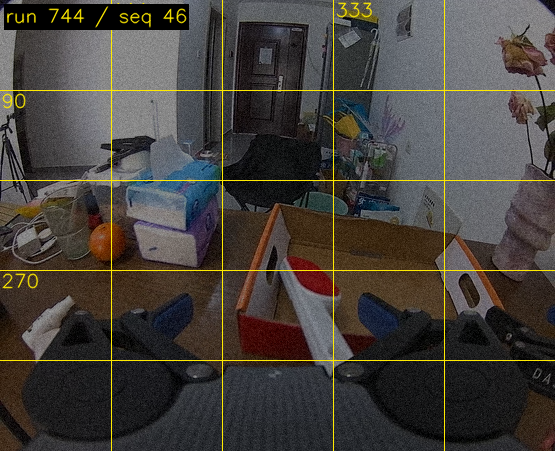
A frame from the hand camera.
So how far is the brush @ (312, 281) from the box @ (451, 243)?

About 0.30 m

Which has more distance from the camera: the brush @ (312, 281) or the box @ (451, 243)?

The box

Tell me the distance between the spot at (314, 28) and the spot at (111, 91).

About 3.32 m

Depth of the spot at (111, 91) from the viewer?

About 2.13 m

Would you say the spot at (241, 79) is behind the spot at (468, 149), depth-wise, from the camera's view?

Yes

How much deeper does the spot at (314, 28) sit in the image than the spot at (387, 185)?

About 1.47 m

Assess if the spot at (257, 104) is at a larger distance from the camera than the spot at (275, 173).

Yes

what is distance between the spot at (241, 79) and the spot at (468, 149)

About 4.11 m

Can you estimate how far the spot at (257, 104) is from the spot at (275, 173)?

About 3.20 m

